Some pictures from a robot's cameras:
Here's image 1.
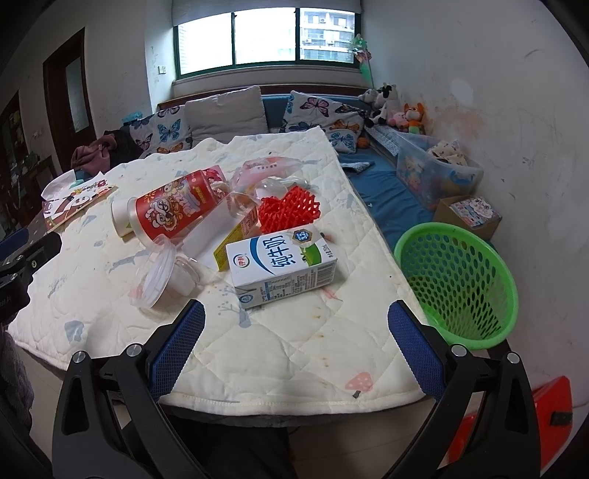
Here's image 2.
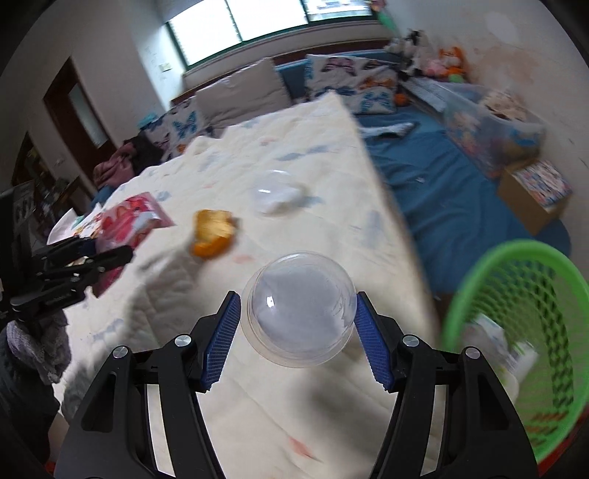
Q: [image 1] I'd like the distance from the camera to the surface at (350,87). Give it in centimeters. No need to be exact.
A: 173cm
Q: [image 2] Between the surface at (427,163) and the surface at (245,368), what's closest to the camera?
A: the surface at (245,368)
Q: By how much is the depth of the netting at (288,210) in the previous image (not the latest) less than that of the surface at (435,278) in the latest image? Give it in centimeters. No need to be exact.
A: 18cm
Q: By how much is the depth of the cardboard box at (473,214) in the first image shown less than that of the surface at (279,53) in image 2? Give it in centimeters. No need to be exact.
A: 84cm
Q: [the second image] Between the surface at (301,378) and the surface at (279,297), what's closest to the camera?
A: the surface at (279,297)
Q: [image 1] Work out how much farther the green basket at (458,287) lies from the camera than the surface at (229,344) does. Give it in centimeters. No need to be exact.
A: 22cm
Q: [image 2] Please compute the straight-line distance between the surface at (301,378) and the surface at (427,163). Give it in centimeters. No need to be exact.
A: 82cm
